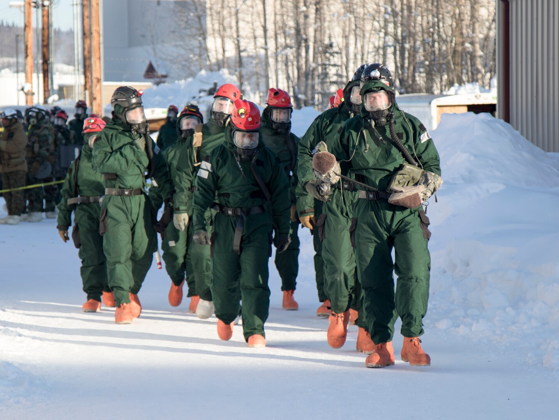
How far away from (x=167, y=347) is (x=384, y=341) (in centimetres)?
232

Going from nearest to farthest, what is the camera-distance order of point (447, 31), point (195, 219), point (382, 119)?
point (382, 119) < point (195, 219) < point (447, 31)

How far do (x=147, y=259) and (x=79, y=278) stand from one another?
4702mm

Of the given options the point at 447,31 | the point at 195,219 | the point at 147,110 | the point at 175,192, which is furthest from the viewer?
the point at 447,31

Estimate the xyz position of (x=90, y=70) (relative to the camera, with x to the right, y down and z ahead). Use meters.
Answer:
(-4.91, -3.62, 40.83)

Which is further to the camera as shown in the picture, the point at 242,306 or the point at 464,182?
the point at 464,182

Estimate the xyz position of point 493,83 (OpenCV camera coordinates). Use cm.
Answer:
(699, -413, 5121)

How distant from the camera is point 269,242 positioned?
497 inches

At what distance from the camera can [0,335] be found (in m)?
12.8

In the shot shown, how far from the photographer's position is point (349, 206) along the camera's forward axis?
12674mm

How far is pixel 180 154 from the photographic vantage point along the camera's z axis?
1563cm

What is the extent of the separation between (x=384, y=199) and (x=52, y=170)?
2319cm

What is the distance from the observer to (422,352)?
1068 cm

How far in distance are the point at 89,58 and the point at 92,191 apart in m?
30.7

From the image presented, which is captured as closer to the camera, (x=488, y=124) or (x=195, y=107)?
(x=195, y=107)

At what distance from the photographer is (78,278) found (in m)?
19.8

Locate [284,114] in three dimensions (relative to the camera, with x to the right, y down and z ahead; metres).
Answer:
(0.05, -0.97, 15.95)

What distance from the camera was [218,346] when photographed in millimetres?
12477

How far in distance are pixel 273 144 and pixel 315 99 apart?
59038 millimetres

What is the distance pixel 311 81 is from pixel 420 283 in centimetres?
5986

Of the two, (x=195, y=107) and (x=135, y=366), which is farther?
(x=195, y=107)

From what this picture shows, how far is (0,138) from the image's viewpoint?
29794 mm

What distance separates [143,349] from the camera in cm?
1232
